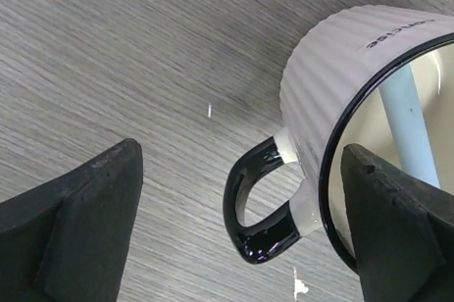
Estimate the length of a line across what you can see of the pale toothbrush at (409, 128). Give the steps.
Real size ≈ 1.2 cm
Edges: (392, 133), (426, 125)
Size in pixels = sqrt((426 - 392)^2 + (133 - 125)^2) = 35 px
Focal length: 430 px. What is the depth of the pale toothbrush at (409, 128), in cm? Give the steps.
Depth = focal length * real size / size in pixels = 430 * 1.2 / 35 = 14.7 cm
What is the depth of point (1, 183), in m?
0.215
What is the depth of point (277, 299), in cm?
25.0
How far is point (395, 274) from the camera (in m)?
0.095
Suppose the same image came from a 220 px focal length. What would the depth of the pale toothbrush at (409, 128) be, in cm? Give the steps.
Depth = focal length * real size / size in pixels = 220 * 1.2 / 35 = 7.5 cm
